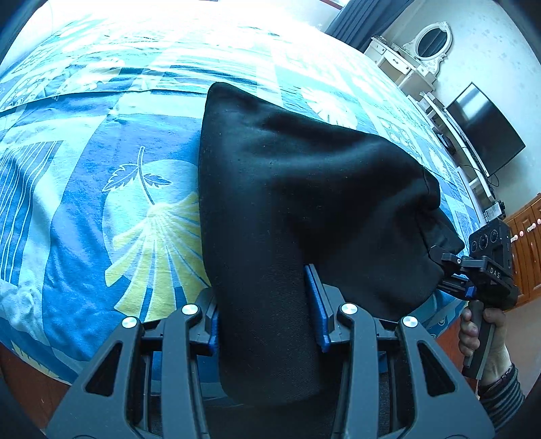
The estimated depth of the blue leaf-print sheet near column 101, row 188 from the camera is 12.8 cm.
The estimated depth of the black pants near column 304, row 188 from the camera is 12.6 cm.
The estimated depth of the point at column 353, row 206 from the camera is 14.9 cm.
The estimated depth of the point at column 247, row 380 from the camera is 6.6 cm.
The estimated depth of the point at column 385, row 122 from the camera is 42.0 cm.
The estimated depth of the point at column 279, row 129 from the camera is 15.7 cm.
